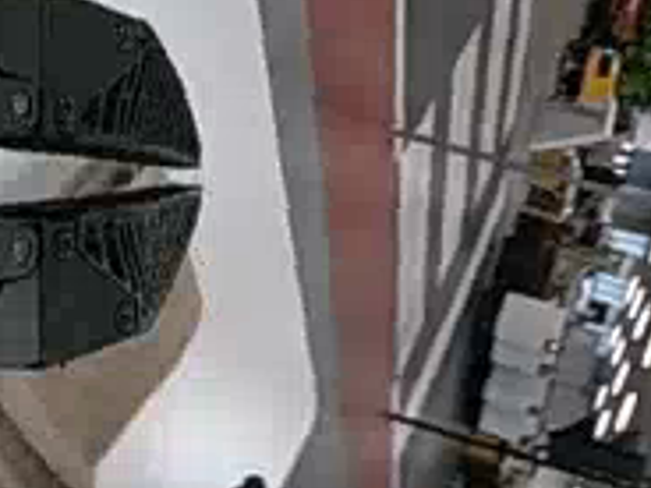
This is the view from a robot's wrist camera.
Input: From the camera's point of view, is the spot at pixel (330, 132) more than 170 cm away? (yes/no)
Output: yes
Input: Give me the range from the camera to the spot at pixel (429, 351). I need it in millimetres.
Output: 6257 mm
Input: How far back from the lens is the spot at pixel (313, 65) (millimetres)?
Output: 2759 mm
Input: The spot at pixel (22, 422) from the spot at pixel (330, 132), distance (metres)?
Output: 2.675 m
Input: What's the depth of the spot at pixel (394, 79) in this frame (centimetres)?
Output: 358.9 cm
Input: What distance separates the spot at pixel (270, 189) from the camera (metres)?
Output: 0.773 m
